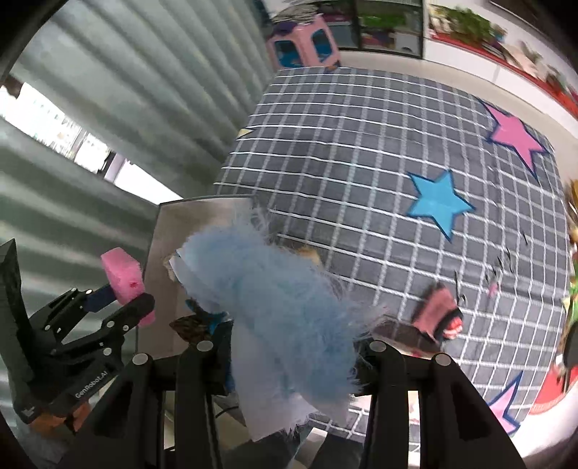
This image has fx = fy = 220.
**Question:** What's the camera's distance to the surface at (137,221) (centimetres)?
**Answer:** 72.4 cm

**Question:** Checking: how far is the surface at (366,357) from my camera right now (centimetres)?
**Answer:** 7.7 cm

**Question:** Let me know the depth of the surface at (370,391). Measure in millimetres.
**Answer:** 68 mm

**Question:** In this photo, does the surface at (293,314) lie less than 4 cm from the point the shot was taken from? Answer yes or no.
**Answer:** no

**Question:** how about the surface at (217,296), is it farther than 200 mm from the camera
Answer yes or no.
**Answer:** no

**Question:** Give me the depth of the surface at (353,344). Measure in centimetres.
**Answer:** 8.0 cm

